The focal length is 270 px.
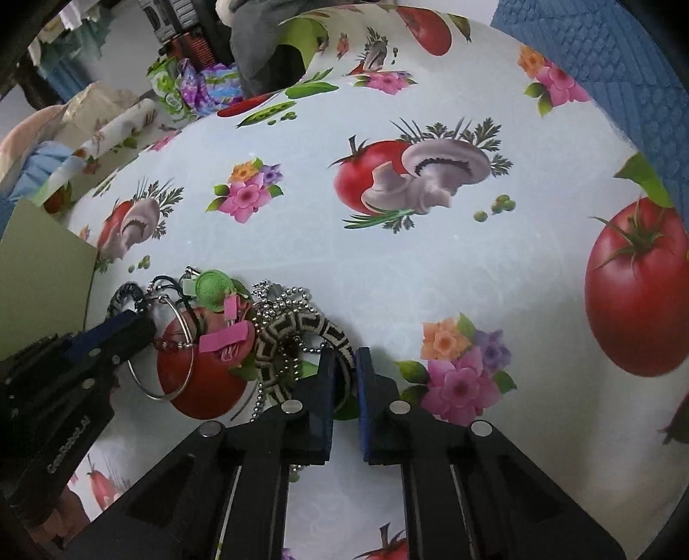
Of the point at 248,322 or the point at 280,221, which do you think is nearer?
the point at 248,322

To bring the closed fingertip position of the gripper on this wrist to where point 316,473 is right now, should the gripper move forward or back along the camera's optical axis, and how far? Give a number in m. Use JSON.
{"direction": "back", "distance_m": 0.021}

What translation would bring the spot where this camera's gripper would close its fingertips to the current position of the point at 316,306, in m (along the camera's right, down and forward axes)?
(-0.015, -0.027, 0.007)

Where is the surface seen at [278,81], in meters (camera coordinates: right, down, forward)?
(-0.164, -0.525, 0.508)

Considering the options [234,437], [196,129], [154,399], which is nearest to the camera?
[234,437]

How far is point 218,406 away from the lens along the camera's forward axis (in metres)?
0.12

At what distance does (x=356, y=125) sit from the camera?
0.574 ft

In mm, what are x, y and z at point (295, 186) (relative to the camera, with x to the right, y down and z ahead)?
(-32, -67, 165)

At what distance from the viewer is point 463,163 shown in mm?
135

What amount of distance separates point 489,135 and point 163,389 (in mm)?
257

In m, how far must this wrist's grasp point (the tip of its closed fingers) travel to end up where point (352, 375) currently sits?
0.01

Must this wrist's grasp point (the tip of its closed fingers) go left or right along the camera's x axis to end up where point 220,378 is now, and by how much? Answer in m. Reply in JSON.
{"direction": "left", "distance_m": 0.069}

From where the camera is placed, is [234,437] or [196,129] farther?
[196,129]

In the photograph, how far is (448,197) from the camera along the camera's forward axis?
134 millimetres

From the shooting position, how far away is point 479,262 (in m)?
0.12

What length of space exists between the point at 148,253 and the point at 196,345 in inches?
3.50

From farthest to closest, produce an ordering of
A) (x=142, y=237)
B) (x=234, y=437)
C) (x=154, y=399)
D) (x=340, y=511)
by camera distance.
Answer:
(x=142, y=237)
(x=154, y=399)
(x=340, y=511)
(x=234, y=437)

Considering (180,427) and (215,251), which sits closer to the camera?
(180,427)

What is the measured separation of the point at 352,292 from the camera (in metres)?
0.14

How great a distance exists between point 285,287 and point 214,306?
43mm

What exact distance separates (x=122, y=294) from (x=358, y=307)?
173mm

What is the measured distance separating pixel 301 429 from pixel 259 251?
0.11 meters

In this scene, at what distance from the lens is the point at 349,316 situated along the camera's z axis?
0.13 meters

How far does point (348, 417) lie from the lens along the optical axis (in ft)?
0.39

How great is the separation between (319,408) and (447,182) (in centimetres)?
13.4

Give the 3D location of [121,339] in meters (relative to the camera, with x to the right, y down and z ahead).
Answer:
(-0.120, 0.028, 0.103)

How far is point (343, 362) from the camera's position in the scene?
11.8 centimetres
